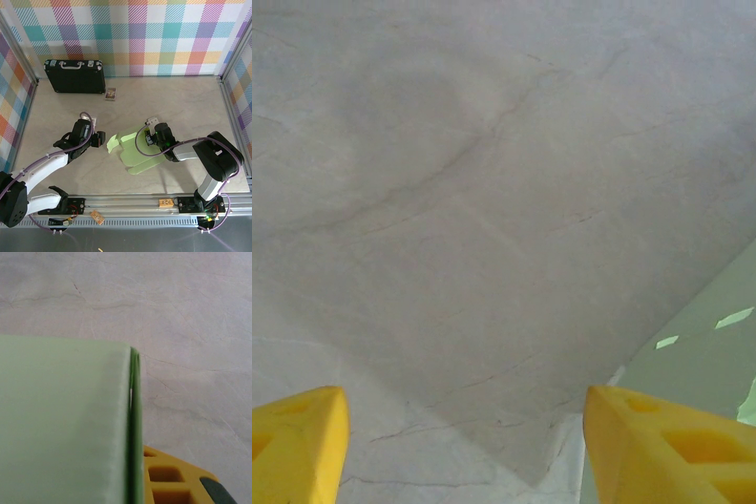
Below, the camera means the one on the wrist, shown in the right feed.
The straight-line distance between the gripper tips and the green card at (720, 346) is 99mm.
